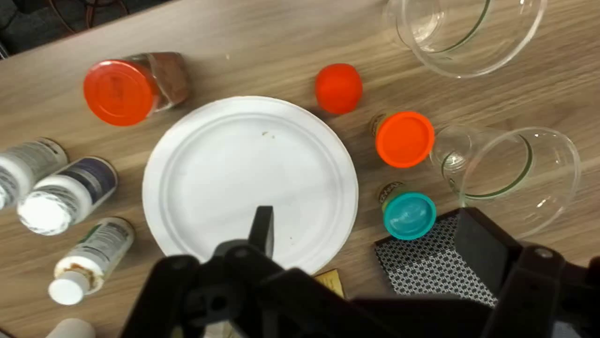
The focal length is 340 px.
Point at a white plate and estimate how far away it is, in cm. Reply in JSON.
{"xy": [249, 154], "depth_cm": 35.3}
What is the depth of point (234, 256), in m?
0.11
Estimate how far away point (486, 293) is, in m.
0.36
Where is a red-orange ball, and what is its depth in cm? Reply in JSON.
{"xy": [338, 83], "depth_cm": 29.6}
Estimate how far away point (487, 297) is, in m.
0.37
